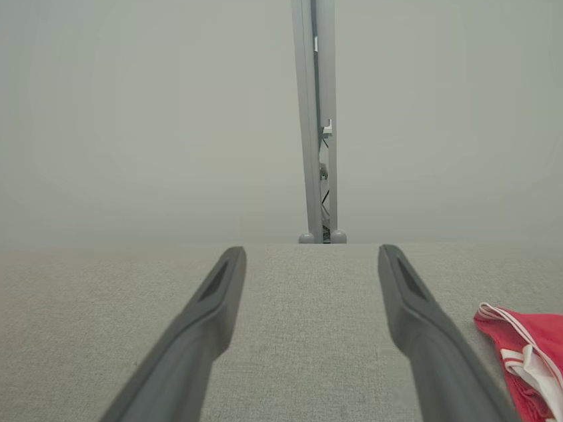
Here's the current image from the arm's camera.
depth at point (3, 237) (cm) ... 91.4
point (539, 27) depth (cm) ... 55.2
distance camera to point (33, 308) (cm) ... 38.9
